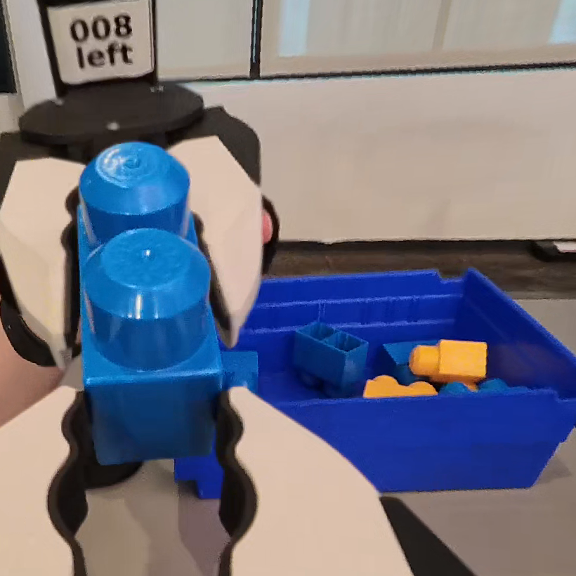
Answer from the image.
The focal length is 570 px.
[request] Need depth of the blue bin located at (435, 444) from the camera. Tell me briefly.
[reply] The blue bin located at (435, 444) sits 0.432m from the camera.
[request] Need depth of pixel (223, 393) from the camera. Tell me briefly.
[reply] Pixel (223, 393) sits 0.122m from the camera.
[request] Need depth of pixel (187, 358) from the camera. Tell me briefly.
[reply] Pixel (187, 358) sits 0.122m from the camera.
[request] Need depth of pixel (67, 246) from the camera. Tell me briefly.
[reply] Pixel (67, 246) sits 0.156m from the camera.
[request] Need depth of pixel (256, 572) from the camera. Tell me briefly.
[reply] Pixel (256, 572) sits 0.073m from the camera.
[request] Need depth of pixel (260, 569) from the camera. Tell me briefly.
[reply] Pixel (260, 569) sits 0.074m from the camera.
